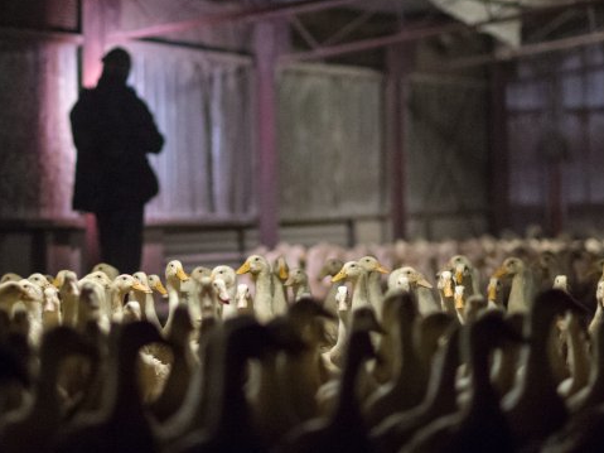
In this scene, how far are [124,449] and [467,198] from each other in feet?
103

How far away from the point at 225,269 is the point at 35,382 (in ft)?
20.4

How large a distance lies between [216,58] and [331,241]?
5504 millimetres

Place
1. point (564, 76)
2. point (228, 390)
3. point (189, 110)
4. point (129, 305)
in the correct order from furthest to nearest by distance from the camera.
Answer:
point (564, 76) → point (189, 110) → point (129, 305) → point (228, 390)

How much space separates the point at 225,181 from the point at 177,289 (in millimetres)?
14679

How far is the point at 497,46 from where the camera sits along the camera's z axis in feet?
134

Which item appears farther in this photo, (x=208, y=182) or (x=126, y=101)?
(x=208, y=182)

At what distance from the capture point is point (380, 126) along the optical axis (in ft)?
122

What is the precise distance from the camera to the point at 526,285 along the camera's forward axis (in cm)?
1584

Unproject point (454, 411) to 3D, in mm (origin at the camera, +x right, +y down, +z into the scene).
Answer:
(659, 801, 10816)

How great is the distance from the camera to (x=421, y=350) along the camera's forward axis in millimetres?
12081

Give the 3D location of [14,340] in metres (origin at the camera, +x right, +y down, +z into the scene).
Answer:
(-1.27, 0.50, 11.01)

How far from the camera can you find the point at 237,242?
105ft

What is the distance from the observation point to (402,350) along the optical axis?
1183cm

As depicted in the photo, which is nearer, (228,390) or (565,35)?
(228,390)

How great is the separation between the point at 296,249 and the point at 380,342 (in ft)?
40.3

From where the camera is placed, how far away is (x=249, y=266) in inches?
676

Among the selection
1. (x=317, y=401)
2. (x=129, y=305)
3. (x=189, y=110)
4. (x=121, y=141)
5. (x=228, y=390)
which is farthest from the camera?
(x=189, y=110)

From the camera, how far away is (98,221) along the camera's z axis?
22.8m

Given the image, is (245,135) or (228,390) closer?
(228,390)

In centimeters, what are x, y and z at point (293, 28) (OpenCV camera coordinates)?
(-12, -268, 3379)

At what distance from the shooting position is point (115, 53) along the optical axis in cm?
2229

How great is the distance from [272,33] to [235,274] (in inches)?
608
